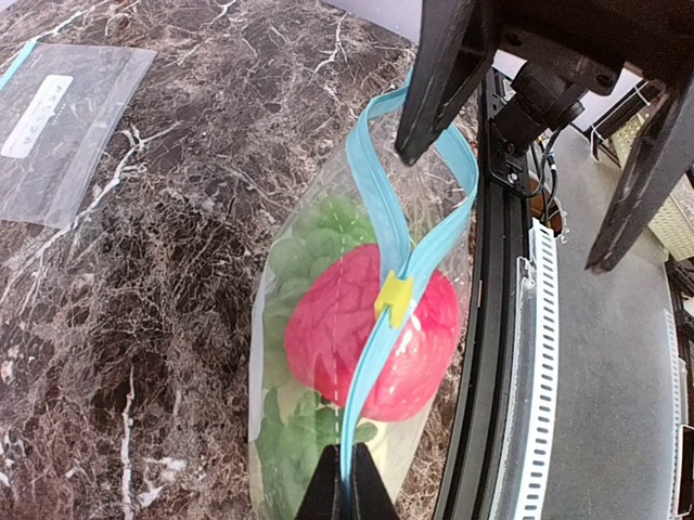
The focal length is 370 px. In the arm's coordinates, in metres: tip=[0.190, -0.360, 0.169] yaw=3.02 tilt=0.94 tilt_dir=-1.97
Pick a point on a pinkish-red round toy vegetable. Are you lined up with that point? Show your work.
Pinkish-red round toy vegetable: at (333, 320)
Where the gripper would land if lowered vertically: (264, 444)
Error right in the image ≈ 0.001 m
Error up in the image ≈ 0.043 m
Image right, in the arm's axes = (cos(yaw), sin(yaw)) = (cos(3.02), sin(3.02)) = (-0.993, 0.121)
Image up, in the arm's axes = (-sin(yaw), cos(yaw)) = (-0.121, -0.993)
Move = error right × image right + error up × image up = 0.001 × (-0.993, 0.121) + 0.043 × (-0.121, -0.993) = (-0.006, -0.043) m
Target = tip + move = (0.190, -0.360) + (-0.006, -0.043) = (0.184, -0.403) m
Distance to move = √((-0.006)² + (-0.043)²) = 0.043 m
Lined up (within 0.02 m)? 0.043 ≥ 0.02, so no
